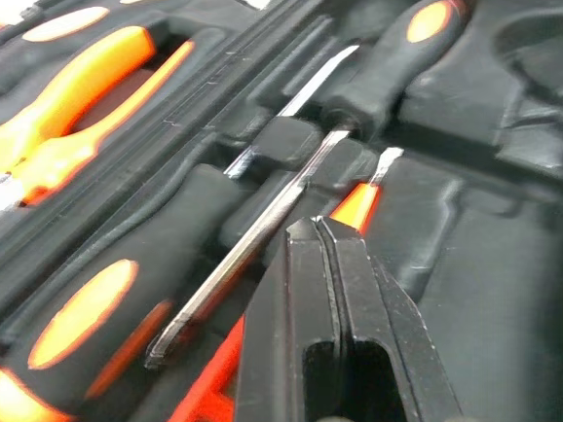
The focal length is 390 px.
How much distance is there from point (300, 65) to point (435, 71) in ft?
0.163

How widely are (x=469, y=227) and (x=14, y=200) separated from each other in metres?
0.138

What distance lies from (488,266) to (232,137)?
3.37 inches

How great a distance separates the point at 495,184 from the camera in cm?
12.1

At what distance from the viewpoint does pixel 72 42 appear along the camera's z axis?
0.159 meters

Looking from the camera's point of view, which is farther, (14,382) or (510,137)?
(510,137)

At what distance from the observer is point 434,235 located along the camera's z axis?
0.102m

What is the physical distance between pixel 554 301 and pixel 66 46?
0.193 m

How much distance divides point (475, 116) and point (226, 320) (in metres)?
0.102

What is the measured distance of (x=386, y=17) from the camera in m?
0.167

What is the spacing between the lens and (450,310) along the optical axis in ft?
0.323

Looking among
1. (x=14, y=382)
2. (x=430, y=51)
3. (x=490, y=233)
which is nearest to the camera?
(x=14, y=382)

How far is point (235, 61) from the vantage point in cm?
14.4

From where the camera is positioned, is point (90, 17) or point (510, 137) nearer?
point (510, 137)

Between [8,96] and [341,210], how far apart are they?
0.135 meters

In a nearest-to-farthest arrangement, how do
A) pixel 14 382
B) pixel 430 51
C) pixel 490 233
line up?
pixel 14 382, pixel 490 233, pixel 430 51

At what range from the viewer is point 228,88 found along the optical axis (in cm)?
13.4

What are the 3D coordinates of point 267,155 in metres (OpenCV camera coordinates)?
(-0.004, -0.017, 0.121)

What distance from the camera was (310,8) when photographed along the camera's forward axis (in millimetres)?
162

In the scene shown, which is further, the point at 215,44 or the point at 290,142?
the point at 215,44

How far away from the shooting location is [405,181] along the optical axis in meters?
0.113

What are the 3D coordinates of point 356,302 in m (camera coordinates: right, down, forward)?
(0.016, 0.019, 0.082)

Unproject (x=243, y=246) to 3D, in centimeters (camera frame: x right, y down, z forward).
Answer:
(-1.0, 0.9, 10.4)
